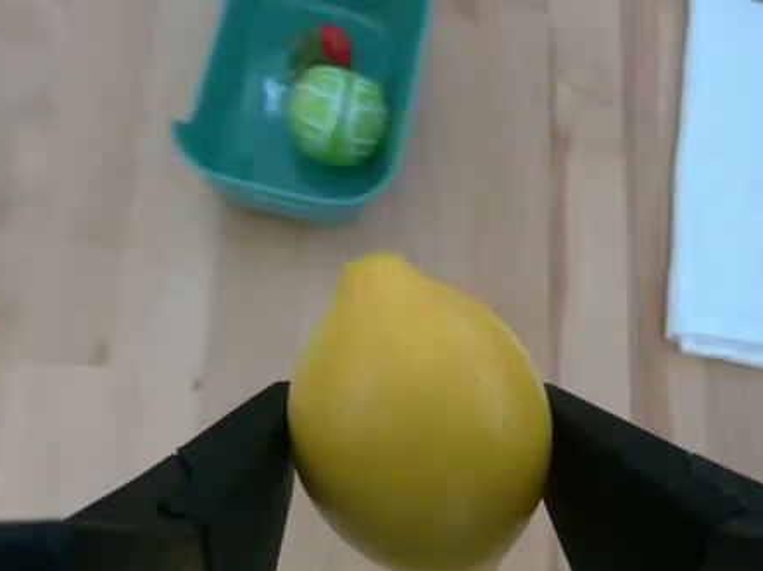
Prompt: If the picture were flipped upside down, would the yellow lemon be below the green ball?
Response: no

Prompt: Which of the yellow lemon or the green ball could a straight wire from the camera reach using the shorter length?
Response: the yellow lemon

